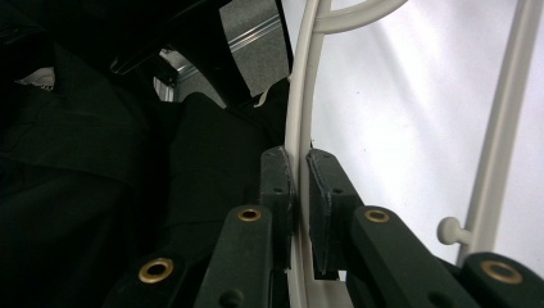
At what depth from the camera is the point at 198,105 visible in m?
0.438

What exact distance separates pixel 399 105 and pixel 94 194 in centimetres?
27.8

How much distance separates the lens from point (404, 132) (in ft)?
0.665

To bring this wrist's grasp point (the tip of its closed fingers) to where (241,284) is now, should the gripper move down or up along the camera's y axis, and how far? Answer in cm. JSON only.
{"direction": "down", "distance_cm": 1.7}

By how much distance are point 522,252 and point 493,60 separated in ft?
0.419

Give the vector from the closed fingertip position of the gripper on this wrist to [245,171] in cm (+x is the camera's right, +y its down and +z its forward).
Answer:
(-4.1, 1.6, 23.7)

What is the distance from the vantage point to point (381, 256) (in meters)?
0.054

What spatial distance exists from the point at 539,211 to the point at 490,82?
0.088m

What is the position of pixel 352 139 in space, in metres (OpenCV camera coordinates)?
(0.063, -0.011, 0.220)

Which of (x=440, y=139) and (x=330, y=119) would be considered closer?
(x=440, y=139)

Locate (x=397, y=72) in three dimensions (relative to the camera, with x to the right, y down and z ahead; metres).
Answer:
(0.101, -0.066, 0.225)

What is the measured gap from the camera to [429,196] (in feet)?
0.586

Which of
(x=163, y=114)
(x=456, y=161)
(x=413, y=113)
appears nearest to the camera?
(x=456, y=161)

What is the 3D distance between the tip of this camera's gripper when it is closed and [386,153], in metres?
0.117

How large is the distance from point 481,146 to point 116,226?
1.009 feet

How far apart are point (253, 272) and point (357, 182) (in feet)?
0.544

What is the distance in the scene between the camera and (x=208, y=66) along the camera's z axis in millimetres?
625

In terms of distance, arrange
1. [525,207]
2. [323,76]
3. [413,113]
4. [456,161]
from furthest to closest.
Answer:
[323,76] > [413,113] > [456,161] > [525,207]

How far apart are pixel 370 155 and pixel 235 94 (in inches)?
22.21

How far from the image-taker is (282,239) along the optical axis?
77 millimetres

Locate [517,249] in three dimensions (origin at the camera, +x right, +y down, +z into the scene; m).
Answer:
(0.132, 0.052, 0.149)

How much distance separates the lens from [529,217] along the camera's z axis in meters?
0.152

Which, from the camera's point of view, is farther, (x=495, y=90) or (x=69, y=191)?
(x=69, y=191)

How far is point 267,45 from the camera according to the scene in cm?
168.2

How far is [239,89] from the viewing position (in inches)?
28.31

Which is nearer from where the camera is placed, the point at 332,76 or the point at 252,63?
the point at 332,76

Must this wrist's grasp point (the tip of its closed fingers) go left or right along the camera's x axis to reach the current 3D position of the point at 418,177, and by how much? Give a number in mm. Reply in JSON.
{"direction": "right", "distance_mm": 90}
